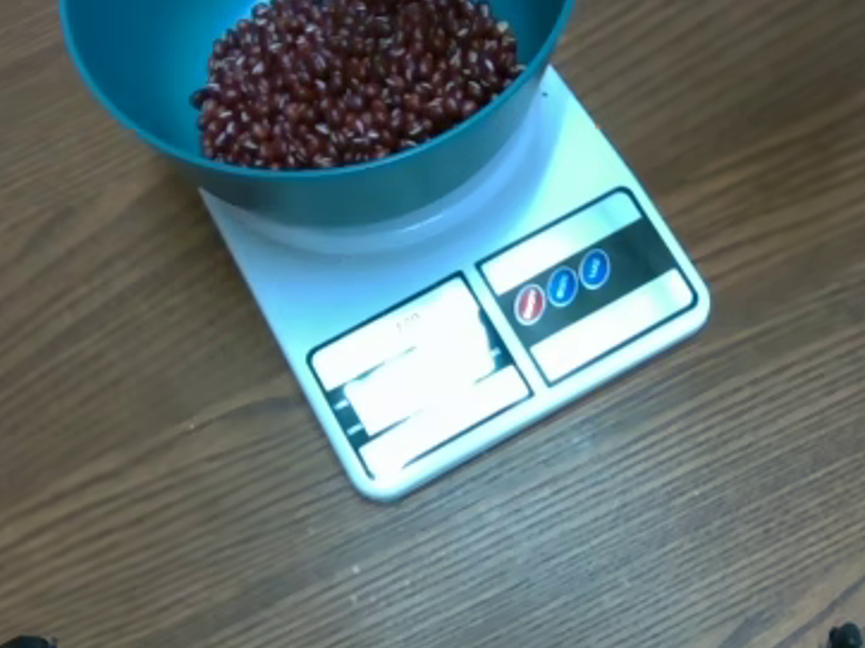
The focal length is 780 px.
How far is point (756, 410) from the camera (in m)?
0.294
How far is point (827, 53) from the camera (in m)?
0.341
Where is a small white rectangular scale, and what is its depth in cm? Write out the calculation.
Pixel: (459, 312)
Edge pixels: (284, 355), (630, 171)
Apparent span = √((630 − 284)² + (355 − 171)²) = 392 px
Physical span ≈ 15.2 cm
Distance = focal length × physical span / apparent span = 780 × 15.2 / 392 = 30.2 cm
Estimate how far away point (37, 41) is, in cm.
37.4
